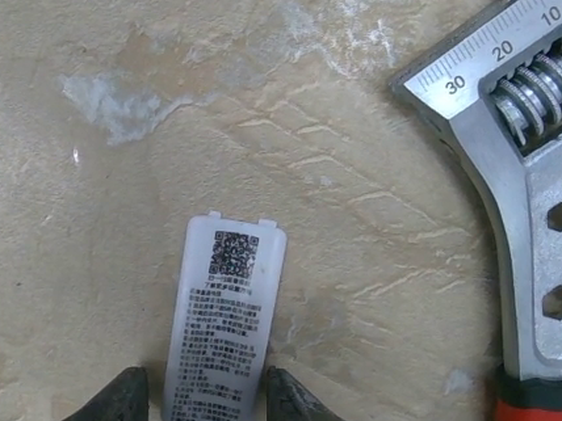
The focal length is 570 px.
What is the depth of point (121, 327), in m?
0.149
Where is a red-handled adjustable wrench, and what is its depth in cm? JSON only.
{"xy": [553, 197], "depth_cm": 12.2}
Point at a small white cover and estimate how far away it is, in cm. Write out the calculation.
Position in the image: (225, 315)
Endpoints: (174, 317), (271, 332)
Span in pixels = sqrt((271 - 174)**2 + (332 - 317)**2) = 98 px
Real span ~ 2.5 cm
Depth = focal length * real span / span in pixels = 570 * 2.5 / 98 = 14.5 cm
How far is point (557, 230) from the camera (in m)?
0.127
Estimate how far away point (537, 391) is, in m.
0.134
